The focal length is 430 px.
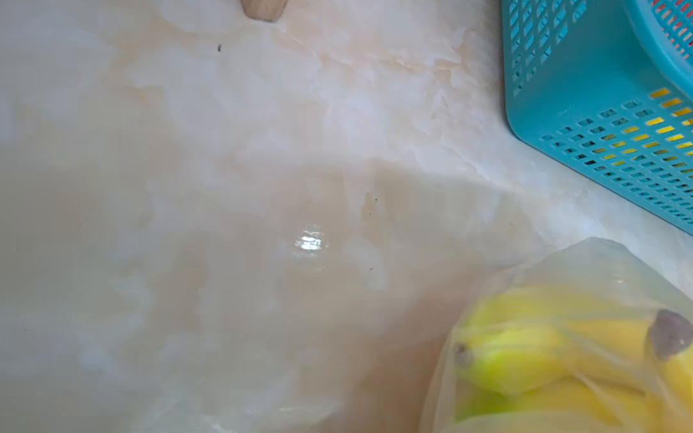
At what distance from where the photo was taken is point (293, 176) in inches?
7.30

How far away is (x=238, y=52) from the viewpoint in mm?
195

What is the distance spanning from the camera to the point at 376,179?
203 millimetres

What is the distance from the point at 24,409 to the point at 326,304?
88 millimetres

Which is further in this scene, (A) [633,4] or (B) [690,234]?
(B) [690,234]

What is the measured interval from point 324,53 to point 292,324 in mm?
120

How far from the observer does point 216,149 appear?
0.176m

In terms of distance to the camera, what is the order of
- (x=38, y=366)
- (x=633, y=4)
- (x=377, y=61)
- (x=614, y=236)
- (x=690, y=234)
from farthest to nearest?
(x=690, y=234) > (x=614, y=236) > (x=377, y=61) > (x=633, y=4) > (x=38, y=366)

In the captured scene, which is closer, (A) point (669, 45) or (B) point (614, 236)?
(A) point (669, 45)

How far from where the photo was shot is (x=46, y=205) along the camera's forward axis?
0.148m

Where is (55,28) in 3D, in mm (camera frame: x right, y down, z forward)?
(-91, -56, 168)

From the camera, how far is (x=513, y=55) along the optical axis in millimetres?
258

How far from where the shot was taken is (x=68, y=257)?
145 mm

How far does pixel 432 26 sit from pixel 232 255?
7.00 inches

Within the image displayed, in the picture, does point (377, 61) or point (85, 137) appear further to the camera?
point (377, 61)

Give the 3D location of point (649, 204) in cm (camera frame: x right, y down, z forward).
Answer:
(23.1, -1.0, 29.0)

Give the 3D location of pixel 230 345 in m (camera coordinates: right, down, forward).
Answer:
(-0.037, 0.042, 0.153)

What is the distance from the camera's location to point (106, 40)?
0.174 meters

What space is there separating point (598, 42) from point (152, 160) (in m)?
0.187

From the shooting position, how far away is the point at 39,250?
0.143 meters

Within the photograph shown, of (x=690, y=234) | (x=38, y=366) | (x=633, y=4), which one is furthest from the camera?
(x=690, y=234)

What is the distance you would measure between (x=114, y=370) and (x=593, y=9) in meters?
0.228

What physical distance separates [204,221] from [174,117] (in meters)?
0.037
